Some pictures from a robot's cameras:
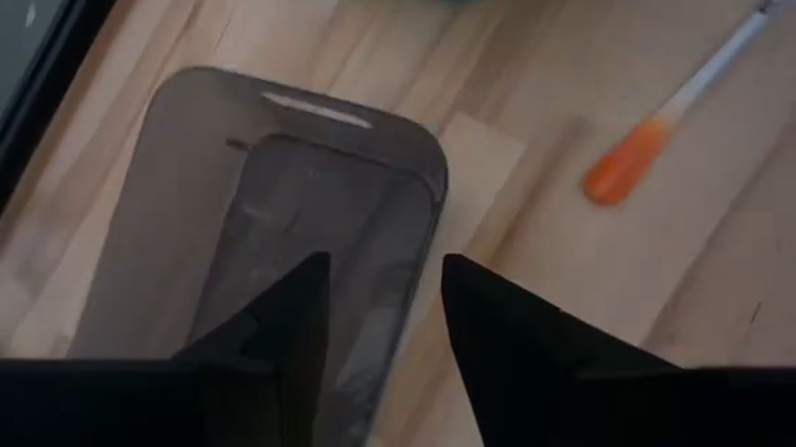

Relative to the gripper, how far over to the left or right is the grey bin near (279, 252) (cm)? 5.3 to the left
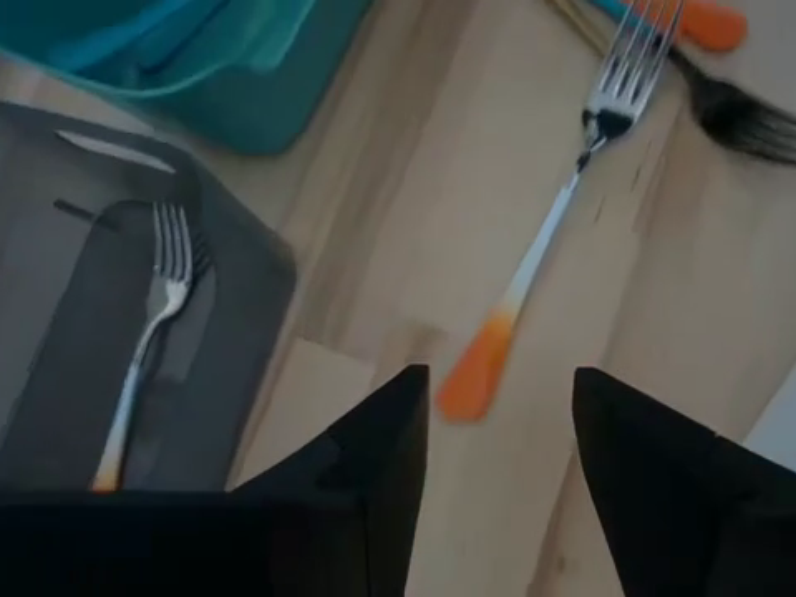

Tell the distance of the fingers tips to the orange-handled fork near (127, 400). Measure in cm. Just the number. 22.4
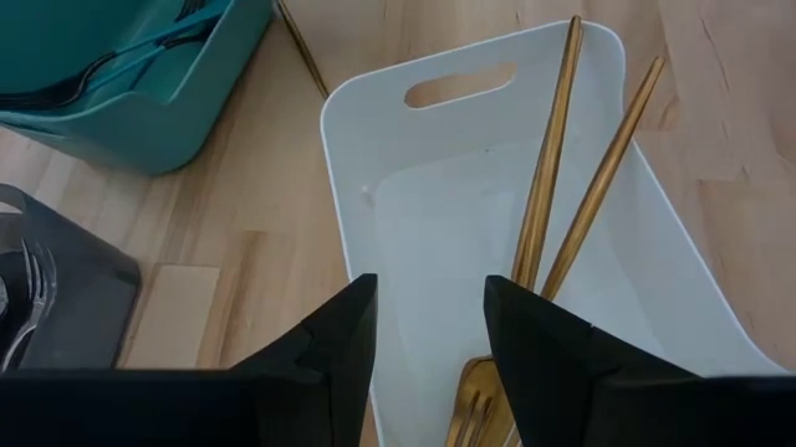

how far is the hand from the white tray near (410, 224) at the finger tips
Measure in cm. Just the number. 13.3
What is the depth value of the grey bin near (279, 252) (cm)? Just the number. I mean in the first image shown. 26.9
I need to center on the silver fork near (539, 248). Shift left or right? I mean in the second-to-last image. right
